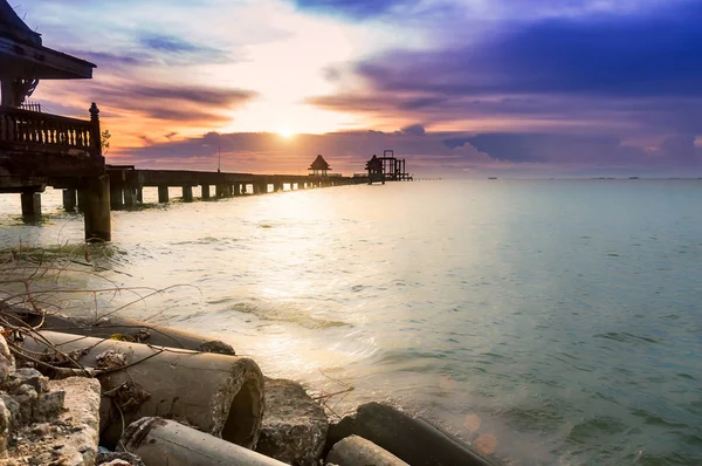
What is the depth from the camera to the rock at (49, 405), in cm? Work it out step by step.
Edges: (33, 411), (64, 399)
Real size across the line of sight ≈ 18.2 cm
Size in pixels = √((64 − 33)² + (411 − 399)²) = 33 px
Focal length ≈ 500 px
Distance from the camera = focal length × real size ÷ size in pixels = 500 × 18.2 ÷ 33 = 275.8 cm
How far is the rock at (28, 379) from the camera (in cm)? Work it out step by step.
Edges: (0, 386), (48, 388)
Real size across the line of sight ≈ 26.3 cm
Size in pixels = √((48 − 0)² + (388 − 386)²) = 48 px
Distance from the camera = focal length × real size ÷ size in pixels = 500 × 26.3 ÷ 48 = 274.0 cm
